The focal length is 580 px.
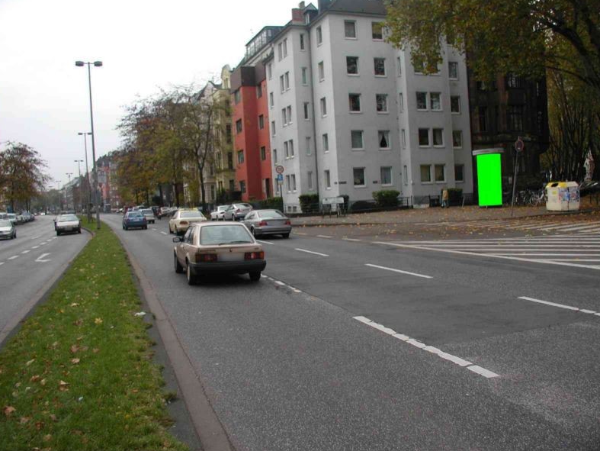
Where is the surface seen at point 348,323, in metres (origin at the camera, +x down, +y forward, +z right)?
(1.33, 7.91, 0.66)

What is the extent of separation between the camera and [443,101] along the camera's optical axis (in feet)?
167

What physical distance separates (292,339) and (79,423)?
125 inches

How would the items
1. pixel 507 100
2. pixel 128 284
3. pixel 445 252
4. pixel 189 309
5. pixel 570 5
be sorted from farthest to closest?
pixel 507 100
pixel 570 5
pixel 445 252
pixel 128 284
pixel 189 309

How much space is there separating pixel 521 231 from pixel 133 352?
1620cm

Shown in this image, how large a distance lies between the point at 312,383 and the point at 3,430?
2.56 meters

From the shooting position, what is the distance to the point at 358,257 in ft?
52.9

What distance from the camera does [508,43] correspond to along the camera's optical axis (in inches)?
954

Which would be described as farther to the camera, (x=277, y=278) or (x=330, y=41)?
(x=330, y=41)

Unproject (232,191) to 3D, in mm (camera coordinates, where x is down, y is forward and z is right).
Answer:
(-4004, 68914, -8099)

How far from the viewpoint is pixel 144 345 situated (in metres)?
6.93

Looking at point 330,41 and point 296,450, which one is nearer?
point 296,450

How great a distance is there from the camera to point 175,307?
10.0m

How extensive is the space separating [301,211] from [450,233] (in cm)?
2932

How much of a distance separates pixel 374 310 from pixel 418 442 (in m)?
4.71

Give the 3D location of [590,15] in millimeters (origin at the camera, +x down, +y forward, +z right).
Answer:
(-7832, 21584, 10850)

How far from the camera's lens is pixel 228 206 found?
53.4m

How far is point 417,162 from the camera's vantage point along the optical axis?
49322 mm

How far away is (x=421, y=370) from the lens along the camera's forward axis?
5568 millimetres

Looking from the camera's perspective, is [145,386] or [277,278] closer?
[145,386]

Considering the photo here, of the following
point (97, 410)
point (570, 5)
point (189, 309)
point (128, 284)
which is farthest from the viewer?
point (570, 5)

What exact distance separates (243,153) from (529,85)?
103 feet

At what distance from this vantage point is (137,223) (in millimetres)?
43850
